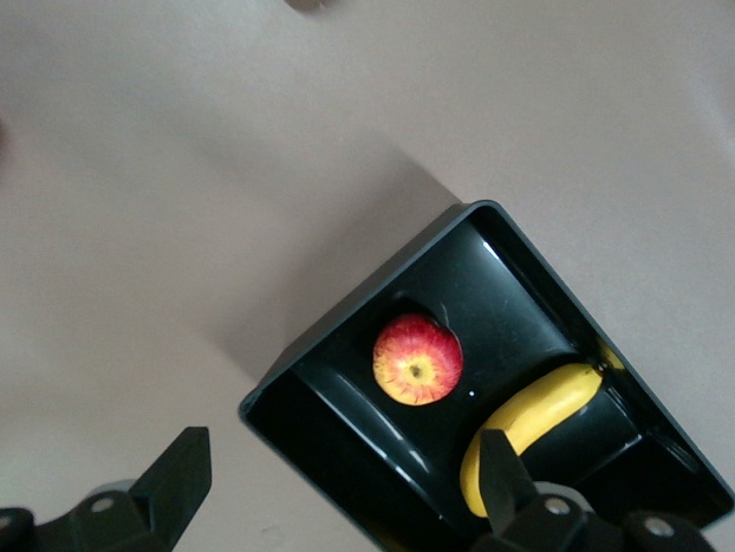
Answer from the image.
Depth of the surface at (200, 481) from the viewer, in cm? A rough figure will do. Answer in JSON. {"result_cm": 14}
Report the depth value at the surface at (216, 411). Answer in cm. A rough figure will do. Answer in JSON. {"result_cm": 46}
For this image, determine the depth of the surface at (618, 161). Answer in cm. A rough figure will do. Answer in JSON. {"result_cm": 38}
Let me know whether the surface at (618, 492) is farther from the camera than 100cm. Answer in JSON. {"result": false}
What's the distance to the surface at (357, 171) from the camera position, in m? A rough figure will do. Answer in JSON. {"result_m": 0.39}
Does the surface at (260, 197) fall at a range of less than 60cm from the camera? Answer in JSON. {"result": true}
